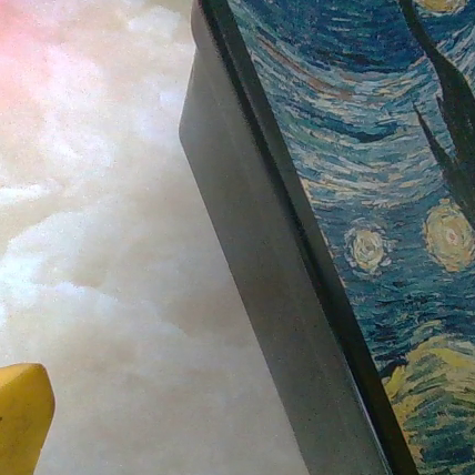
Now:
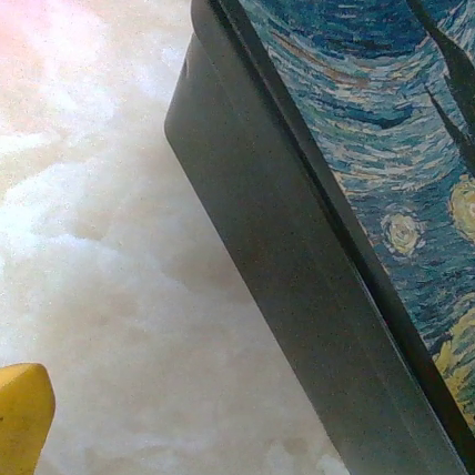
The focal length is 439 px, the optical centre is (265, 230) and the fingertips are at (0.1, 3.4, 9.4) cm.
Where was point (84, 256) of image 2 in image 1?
[83, 304]
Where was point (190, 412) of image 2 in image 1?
[187, 458]
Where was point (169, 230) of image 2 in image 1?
[166, 274]
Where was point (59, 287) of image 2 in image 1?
[58, 335]
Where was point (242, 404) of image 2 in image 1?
[240, 450]
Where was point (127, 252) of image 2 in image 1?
[125, 298]
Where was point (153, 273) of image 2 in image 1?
[151, 319]
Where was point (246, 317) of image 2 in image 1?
[245, 362]
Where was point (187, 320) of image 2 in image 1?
[184, 365]
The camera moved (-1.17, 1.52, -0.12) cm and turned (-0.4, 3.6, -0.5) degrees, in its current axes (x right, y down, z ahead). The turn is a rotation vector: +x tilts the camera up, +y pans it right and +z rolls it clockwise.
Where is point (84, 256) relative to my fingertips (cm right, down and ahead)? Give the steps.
Same point in image 1: (83, 304)
Lens distortion: small
With the camera's turn undone = (83, 304) rotated by (0.4, -3.6, 0.5) degrees = (49, 301)
Parallax in y = 301 − 256 = 45 px
Pixels from centre = 301 − 230 = 71 px
Depth = (focal length × move down − pixels from centre × move ahead) ÷ parallax = (439 × 1.52 − 71 × (-0.12)) ÷ 45 = (667.28 − (-8.52)) ÷ 45 = 675.8 ÷ 45 = 15.0 cm
Right of the camera = (x − centre x) × depth ÷ focal length = (84 − 265) × 15.0 ÷ 439 = -6.2 cm
Down from the camera = (y − centre y) × depth ÷ focal length = (256 − 230) × 15.0 ÷ 439 = 0.9 cm
From the fingertips = (right, down, depth) − fingertips = (-6.2, 0.9, 15.0) − (0.1, 3.4, 9.4) = (-6.3, -2.5, 5.6) cm
Is that point where the fingertips would close? no
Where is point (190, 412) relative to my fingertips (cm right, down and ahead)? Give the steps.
Same point in image 1: (187, 458)
Lens distortion: small
With the camera's turn undone = (187, 458) rotated by (0.4, -3.6, 0.5) degrees = (157, 456)
Parallax in y = 456 − 412 = 44 px
Pixels from centre = 456 − 230 = 226 px
Depth = (focal length × move down − pixels from centre × move ahead) ÷ parallax = (439 × 1.52 − 226 × (-0.12)) ÷ 44 = (667.28 − (-27.12)) ÷ 44 = 694.4 ÷ 44 = 15.8 cm
Right of the camera = (x − centre x) × depth ÷ focal length = (190 − 265) × 15.8 ÷ 439 = -2.7 cm
Down from the camera = (y − centre y) × depth ÷ focal length = (412 − 230) × 15.8 ÷ 439 = 6.6 cm
From the fingertips = (right, down, depth) − fingertips = (-2.7, 6.6, 15.8) − (0.1, 3.4, 9.4) = (-2.8, 3.2, 6.4) cm
Is that point where the fingertips would close? no
